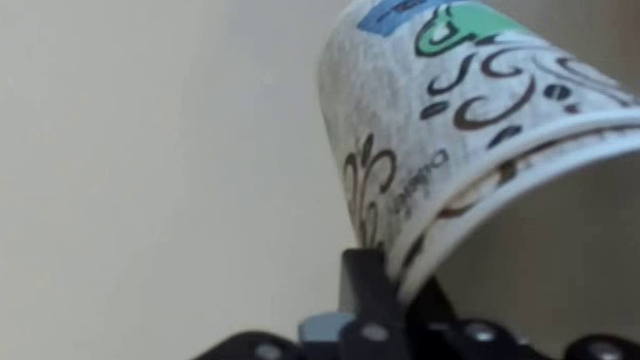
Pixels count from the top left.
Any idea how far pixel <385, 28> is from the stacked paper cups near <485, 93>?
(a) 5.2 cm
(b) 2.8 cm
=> a
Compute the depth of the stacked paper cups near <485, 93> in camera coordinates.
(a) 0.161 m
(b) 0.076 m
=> a
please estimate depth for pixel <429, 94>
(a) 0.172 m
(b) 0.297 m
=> a
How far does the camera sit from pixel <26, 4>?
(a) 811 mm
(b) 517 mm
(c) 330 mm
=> c
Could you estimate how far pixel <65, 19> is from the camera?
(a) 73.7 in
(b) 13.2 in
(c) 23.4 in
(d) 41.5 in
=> b
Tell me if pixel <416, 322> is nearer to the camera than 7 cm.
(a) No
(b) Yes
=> a
